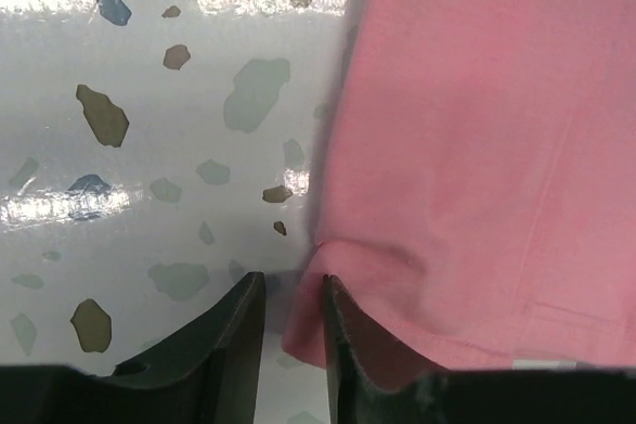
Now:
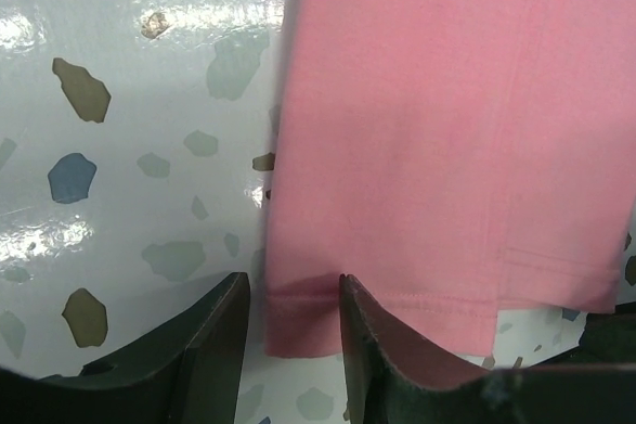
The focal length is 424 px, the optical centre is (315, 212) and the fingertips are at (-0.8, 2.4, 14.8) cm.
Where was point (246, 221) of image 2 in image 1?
[251, 250]
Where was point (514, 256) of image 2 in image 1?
[541, 311]
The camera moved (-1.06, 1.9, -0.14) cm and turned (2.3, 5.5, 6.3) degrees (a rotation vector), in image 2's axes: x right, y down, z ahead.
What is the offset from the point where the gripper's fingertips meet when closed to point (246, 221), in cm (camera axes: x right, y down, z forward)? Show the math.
Match in image 1: (251, 250)
Lens distortion: small
Without the rotation = (251, 250) rotated by (-2.3, -5.5, -6.3) degrees = (214, 277)
Disparity in y = 277 - 221 = 56 px
Pixels from centre = 277 - 212 = 65 px
Depth = (focal length * move down - pixels from centre * move ahead) / disparity = (424 * 1.9 - 65 * (-0.14)) / 56 = (805.6 - (-9.1)) / 56 = 814.7 / 56 = 14.5 cm
Right of the camera = (x - centre x) * depth / focal length = (246 - 315) * 14.5 / 424 = -2.4 cm
Down from the camera = (y - centre y) * depth / focal length = (221 - 212) * 14.5 / 424 = 0.3 cm
Offset = (right, down, depth) - fingertips = (-2.4, 0.3, 14.5) - (-0.8, 2.4, 14.8) = (-1.6, -2.1, -0.3) cm
Would the fingertips close on that exact spot? maybe
